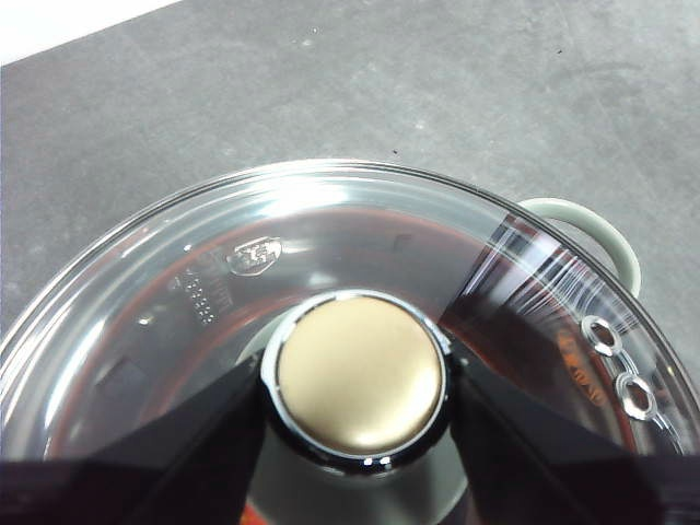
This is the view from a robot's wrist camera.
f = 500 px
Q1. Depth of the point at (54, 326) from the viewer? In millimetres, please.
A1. About 159 mm.

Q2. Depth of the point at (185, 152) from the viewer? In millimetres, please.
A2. About 413 mm.

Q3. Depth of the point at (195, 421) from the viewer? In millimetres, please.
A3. About 91 mm.

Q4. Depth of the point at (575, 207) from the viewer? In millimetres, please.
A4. About 241 mm.

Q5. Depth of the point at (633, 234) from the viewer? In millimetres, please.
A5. About 396 mm.

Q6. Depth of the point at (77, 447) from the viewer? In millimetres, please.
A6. About 154 mm.

